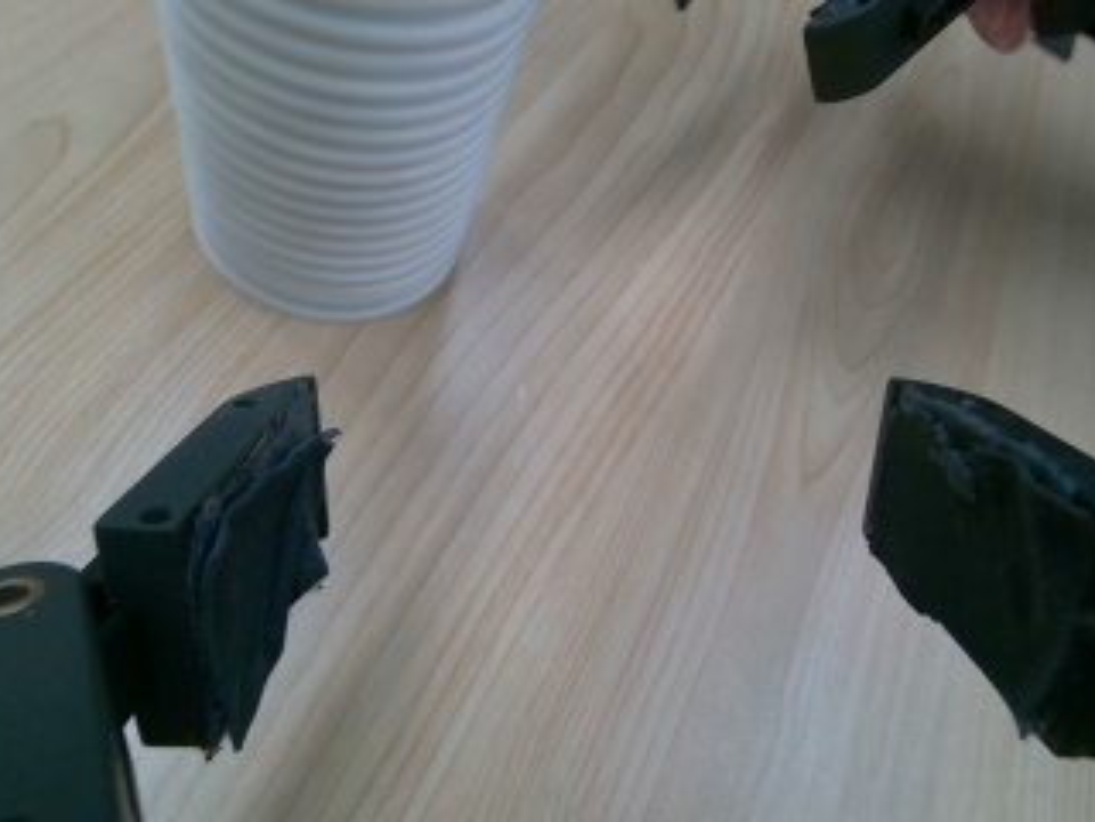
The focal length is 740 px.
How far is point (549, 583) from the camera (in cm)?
17.0
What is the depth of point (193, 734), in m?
0.07
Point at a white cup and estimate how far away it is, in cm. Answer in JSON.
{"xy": [340, 94], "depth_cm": 12.9}
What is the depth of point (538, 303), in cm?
20.8
